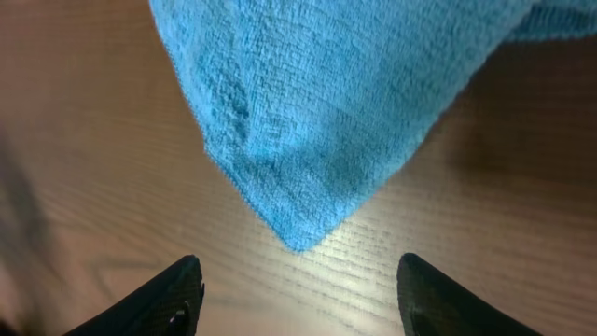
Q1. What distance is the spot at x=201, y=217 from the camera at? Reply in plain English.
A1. From the lens, the spot at x=201, y=217 is about 19.3 centimeters away.

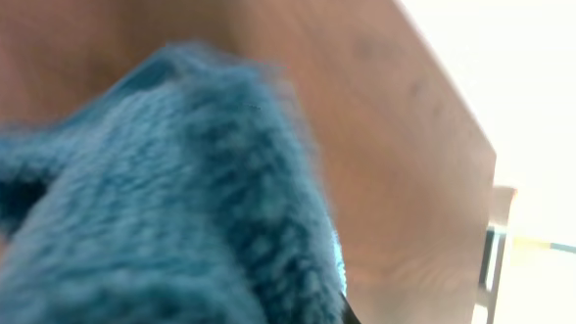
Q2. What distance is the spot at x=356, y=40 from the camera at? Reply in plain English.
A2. From the lens, the spot at x=356, y=40 is about 33.6 centimeters away.

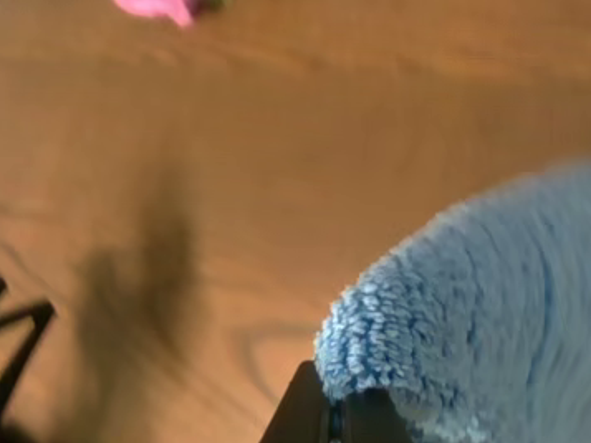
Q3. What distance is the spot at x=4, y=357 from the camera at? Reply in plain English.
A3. From the lens, the spot at x=4, y=357 is about 55.7 centimeters away.

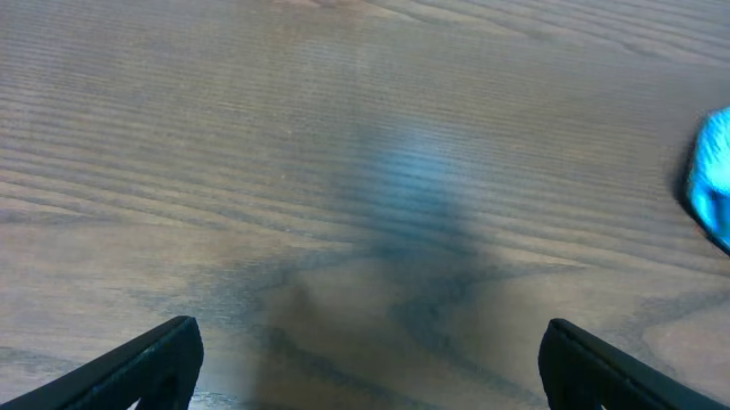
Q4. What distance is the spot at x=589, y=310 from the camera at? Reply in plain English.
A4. From the lens, the spot at x=589, y=310 is about 19.3 centimeters away.

